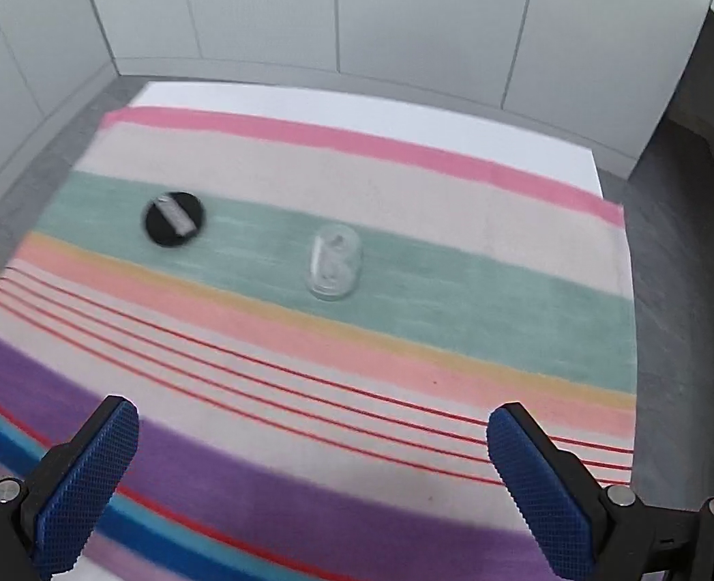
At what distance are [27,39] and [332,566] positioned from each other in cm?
148.0

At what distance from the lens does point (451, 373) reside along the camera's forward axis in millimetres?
274

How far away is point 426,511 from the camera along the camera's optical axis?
228mm

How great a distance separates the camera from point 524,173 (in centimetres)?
37.4

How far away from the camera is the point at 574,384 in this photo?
0.271m

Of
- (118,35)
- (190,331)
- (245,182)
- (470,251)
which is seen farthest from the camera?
(118,35)

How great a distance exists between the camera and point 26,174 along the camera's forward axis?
1004 millimetres

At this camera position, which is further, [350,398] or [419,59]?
[419,59]

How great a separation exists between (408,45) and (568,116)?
46.9 cm

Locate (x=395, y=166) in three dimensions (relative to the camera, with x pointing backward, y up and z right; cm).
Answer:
(-36.9, 11.1, 3.7)

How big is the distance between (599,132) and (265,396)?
1.137 meters

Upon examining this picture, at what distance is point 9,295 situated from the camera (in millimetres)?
282

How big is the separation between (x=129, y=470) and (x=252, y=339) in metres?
0.125

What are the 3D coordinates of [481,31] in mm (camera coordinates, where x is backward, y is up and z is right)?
(-858, 627, 322)

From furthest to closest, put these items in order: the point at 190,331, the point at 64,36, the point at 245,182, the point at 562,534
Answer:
the point at 64,36
the point at 245,182
the point at 190,331
the point at 562,534

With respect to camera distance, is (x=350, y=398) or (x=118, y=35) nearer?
(x=350, y=398)

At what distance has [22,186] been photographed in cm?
97.9

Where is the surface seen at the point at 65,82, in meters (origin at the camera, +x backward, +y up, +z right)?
(-1.047, 0.713, -0.972)

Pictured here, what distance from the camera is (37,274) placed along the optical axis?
0.296 meters

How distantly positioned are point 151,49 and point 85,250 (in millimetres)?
1245

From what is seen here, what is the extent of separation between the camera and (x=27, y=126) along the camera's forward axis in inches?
37.97

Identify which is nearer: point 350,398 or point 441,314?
point 350,398
